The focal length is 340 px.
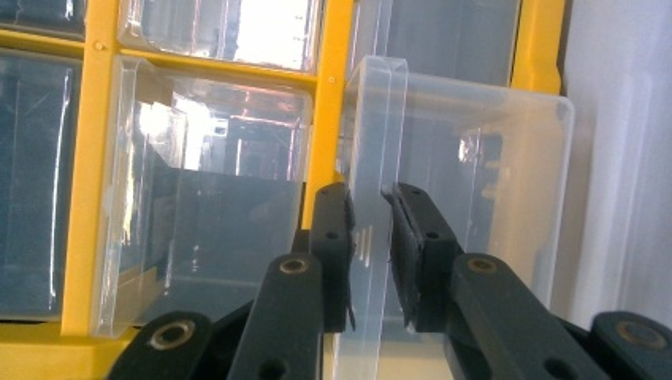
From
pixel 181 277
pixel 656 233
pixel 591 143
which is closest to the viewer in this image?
pixel 656 233

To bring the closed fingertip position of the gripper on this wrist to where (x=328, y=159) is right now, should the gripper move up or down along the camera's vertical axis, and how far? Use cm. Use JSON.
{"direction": "up", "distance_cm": 2.0}

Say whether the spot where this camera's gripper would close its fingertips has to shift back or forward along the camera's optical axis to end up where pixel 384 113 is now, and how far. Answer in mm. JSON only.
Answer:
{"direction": "back", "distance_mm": 18}

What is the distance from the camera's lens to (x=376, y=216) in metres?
0.093

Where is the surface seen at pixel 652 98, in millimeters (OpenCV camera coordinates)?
(114, -32, 122)

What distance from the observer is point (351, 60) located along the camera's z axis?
0.152 m

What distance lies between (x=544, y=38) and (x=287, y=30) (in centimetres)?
11.8

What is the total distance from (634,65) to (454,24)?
74 mm

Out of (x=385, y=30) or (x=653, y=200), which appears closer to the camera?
(x=653, y=200)

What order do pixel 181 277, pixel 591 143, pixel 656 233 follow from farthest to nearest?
pixel 181 277
pixel 591 143
pixel 656 233

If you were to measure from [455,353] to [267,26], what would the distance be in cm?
14.8

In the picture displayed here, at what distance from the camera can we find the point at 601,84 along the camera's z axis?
0.143m

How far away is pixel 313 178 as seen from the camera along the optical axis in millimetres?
153

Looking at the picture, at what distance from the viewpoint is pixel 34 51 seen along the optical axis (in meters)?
0.149

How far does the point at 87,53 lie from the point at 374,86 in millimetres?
120

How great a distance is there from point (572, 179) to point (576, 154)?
0.011 m

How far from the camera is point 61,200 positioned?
0.520 ft

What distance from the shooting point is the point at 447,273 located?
0.072 m

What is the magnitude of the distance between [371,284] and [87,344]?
126 mm

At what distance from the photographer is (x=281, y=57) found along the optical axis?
155 millimetres

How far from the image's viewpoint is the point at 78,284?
0.140 m

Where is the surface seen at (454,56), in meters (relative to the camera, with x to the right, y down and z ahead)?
(0.058, -0.064, 0.165)

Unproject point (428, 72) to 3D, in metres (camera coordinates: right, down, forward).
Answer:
(0.045, -0.056, 0.164)

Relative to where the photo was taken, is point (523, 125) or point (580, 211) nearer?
point (523, 125)

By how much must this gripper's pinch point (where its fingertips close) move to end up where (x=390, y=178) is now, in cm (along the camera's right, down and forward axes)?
(0.5, -1.0, -1.8)

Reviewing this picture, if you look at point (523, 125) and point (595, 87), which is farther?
point (595, 87)

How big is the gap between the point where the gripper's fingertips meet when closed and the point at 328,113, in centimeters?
5.8
